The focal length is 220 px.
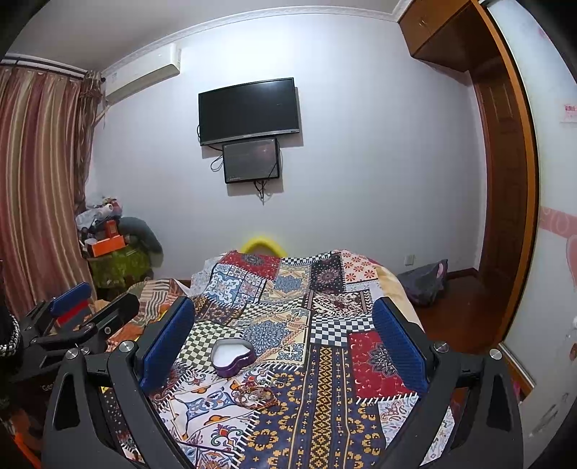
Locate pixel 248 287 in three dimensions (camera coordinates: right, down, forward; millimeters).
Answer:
(-121, 182, 814)

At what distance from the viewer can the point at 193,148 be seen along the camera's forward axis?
1.544 meters

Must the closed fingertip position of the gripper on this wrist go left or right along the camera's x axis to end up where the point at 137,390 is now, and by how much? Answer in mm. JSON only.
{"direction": "left", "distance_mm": 47}

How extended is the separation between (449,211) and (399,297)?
55.28 inches

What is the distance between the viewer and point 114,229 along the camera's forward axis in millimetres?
1338

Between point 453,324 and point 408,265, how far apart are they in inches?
26.13

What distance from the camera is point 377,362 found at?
35.9 cm

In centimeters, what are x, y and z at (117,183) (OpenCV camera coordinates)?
(-154.8, -52.2, 164.8)

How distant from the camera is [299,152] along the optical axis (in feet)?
4.943

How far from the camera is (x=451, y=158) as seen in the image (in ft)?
4.564

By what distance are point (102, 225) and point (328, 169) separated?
176.4cm

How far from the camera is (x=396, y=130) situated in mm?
1394

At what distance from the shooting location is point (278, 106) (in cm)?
136.7

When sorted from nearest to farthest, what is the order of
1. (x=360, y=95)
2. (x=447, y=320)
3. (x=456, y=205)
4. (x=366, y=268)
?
(x=366, y=268) → (x=447, y=320) → (x=360, y=95) → (x=456, y=205)

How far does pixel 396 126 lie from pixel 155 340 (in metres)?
1.847

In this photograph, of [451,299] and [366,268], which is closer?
[366,268]

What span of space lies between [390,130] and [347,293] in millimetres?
1338

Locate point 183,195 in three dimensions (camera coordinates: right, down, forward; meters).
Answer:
(-0.784, -0.344, 1.645)

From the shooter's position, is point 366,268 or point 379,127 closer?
point 366,268

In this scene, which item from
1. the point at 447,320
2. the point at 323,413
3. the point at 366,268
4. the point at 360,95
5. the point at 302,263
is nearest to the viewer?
the point at 323,413

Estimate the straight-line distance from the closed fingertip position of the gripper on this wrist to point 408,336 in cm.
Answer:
7.4

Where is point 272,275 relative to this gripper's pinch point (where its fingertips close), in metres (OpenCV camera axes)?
(-0.036, 0.120, 0.806)

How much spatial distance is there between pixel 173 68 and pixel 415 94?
2008 millimetres

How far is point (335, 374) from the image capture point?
1.148ft

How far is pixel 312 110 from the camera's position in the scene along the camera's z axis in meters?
1.414

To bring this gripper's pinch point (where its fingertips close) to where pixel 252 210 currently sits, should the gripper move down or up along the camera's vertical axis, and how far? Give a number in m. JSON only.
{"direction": "up", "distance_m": 0.248}

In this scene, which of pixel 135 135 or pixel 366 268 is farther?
pixel 135 135
